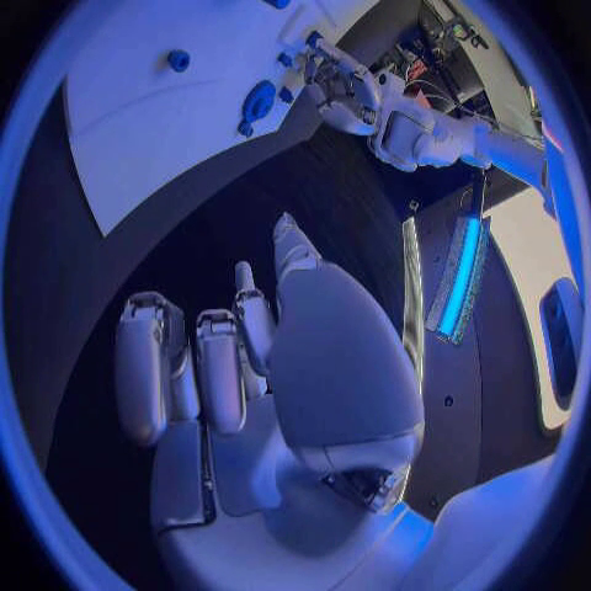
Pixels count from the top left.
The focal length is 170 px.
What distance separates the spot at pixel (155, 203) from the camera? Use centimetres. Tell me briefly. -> 18.4 cm, roughly.
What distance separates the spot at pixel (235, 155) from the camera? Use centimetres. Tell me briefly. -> 30.8 cm, roughly.
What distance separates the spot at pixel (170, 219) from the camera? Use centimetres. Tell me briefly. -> 25.3 cm, roughly.
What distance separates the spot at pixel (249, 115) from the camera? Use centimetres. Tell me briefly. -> 19.2 cm, roughly.
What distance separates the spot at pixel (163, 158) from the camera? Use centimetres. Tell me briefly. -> 13.5 cm, roughly.
